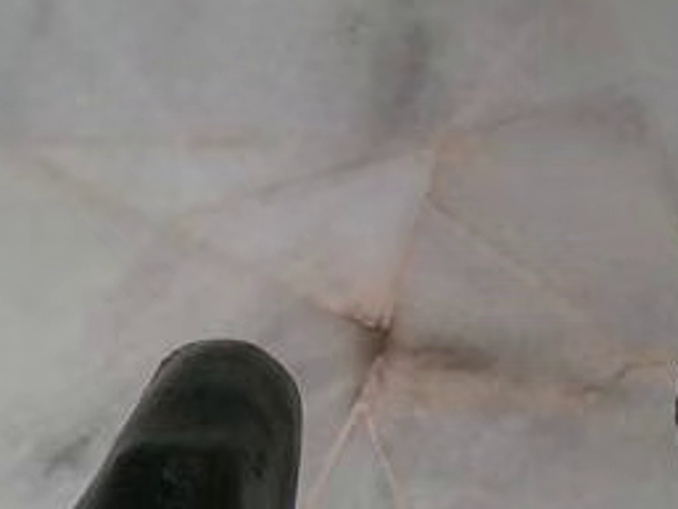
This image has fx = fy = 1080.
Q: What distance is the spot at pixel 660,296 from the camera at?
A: 69.2 centimetres
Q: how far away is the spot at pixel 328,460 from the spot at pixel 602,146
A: 28.3 centimetres
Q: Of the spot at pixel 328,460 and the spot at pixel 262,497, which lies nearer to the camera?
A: the spot at pixel 262,497
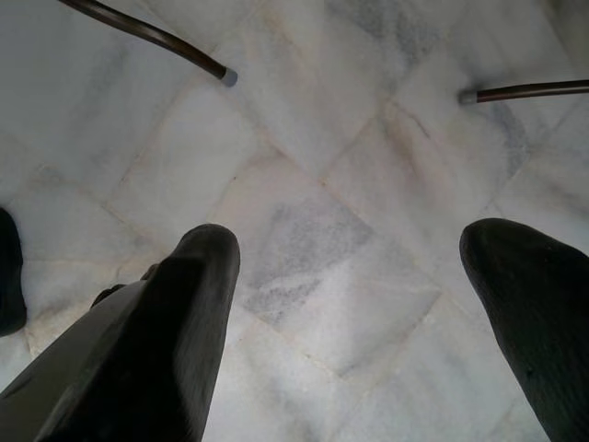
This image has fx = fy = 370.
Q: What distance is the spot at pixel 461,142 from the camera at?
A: 70.0 centimetres
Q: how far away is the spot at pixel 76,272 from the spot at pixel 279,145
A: 37.9 centimetres
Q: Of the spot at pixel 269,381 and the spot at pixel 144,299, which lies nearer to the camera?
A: the spot at pixel 144,299
